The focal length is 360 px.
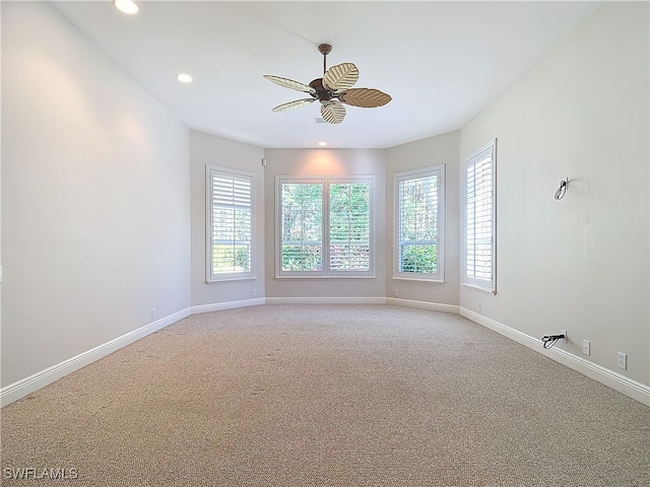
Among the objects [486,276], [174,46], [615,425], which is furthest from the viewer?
[486,276]

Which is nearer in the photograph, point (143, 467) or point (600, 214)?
point (143, 467)

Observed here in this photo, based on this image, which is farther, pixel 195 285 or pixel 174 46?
pixel 195 285

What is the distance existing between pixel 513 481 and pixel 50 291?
11.1 feet

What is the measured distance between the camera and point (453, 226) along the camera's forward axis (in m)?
5.93

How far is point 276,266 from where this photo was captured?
6.86 m

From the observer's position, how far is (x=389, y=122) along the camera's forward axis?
5449 mm

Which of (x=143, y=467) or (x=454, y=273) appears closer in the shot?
(x=143, y=467)

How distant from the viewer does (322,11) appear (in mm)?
2906

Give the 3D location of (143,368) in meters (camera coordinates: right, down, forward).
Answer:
(-1.64, 1.13, 3.26)

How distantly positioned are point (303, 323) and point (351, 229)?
2.37 meters

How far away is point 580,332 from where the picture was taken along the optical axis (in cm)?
317

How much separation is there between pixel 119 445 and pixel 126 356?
1.86m

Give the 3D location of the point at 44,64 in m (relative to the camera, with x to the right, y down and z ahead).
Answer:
(-2.19, -1.40, 2.81)

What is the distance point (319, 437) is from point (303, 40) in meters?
3.23

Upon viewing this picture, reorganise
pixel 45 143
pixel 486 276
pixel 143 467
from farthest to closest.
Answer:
pixel 486 276 → pixel 45 143 → pixel 143 467

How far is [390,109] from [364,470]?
4.38 m

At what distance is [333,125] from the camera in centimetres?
563

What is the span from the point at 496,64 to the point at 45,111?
13.6ft

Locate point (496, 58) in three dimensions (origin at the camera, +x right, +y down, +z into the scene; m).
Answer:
(1.71, -1.85, 3.60)

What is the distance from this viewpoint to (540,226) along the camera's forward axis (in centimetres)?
373

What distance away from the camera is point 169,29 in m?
3.13

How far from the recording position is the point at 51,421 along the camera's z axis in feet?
7.38
